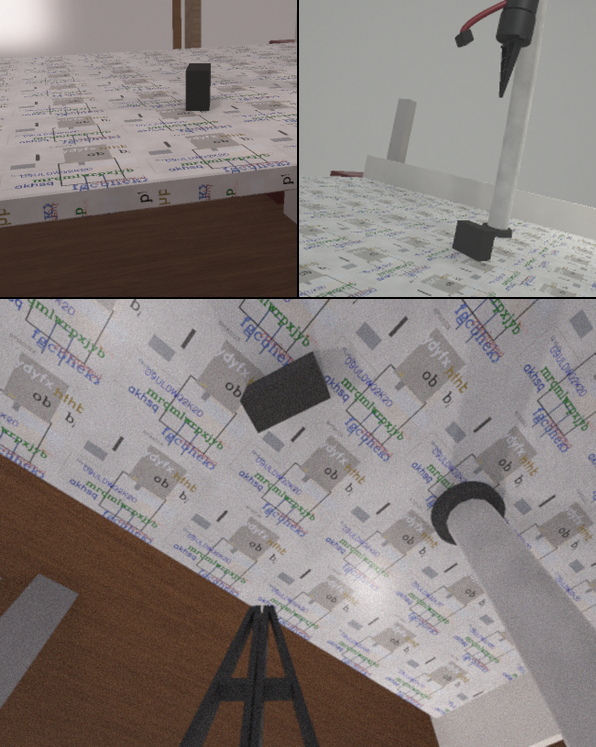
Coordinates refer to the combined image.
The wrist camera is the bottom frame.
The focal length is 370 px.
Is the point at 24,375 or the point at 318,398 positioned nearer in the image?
the point at 318,398

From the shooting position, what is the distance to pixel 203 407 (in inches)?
16.79

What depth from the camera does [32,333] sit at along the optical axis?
38.5 cm

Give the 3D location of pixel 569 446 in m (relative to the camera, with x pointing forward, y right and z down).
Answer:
(0.454, 0.328, -0.093)

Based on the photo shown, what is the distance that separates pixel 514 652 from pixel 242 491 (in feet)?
1.82

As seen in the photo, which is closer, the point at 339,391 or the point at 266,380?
the point at 266,380

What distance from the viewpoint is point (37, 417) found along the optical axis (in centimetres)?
43.1

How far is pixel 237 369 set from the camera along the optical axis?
0.40 m

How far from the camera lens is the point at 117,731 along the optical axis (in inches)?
81.47

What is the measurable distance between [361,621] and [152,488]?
15.07 inches

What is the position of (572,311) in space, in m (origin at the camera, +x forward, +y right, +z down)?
(0.376, 0.276, -0.212)

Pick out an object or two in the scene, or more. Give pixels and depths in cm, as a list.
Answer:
- box [285, 392]: 35.7 cm

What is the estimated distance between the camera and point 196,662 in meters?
1.75

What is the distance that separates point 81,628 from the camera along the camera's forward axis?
1.62 m

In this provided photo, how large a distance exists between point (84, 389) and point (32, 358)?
0.06 meters

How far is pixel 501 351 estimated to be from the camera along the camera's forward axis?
0.40 meters

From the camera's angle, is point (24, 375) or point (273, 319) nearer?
point (273, 319)

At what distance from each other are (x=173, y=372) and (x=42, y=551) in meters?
1.31
